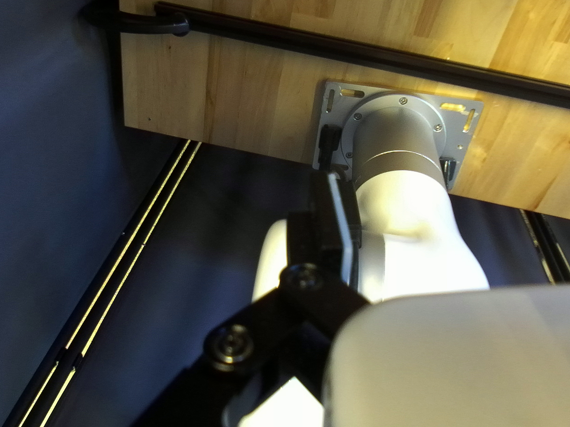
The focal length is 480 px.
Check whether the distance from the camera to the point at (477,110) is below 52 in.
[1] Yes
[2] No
1
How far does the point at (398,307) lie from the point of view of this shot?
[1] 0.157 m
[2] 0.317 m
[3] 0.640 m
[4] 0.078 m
4
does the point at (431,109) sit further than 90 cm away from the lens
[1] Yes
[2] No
2
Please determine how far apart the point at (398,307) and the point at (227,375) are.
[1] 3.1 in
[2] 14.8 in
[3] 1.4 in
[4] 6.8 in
3
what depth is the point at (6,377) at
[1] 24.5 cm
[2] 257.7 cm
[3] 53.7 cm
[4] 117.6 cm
3
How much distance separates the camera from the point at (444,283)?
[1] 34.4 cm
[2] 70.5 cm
1
